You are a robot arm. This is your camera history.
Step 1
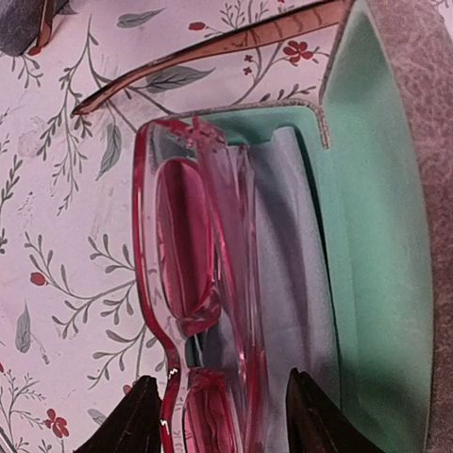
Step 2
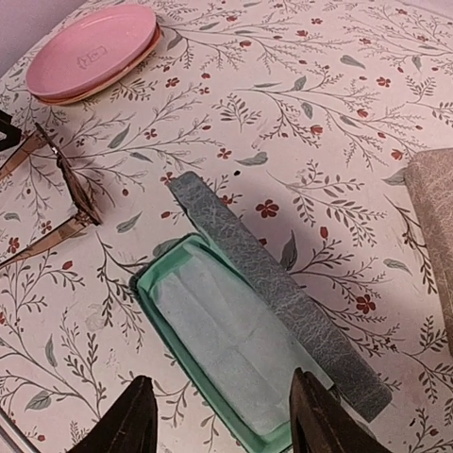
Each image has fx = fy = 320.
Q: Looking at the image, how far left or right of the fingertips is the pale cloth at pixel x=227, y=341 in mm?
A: Estimate: 5 millimetres right.
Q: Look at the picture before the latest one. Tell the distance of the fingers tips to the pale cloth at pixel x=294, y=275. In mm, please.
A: I estimate 49 millimetres.
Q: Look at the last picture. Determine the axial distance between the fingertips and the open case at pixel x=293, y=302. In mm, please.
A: Estimated 47 millimetres.
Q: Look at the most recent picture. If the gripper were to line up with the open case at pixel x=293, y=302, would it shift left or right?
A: right
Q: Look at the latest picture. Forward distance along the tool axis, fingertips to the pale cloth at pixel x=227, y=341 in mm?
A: 94 millimetres from the fingertips.
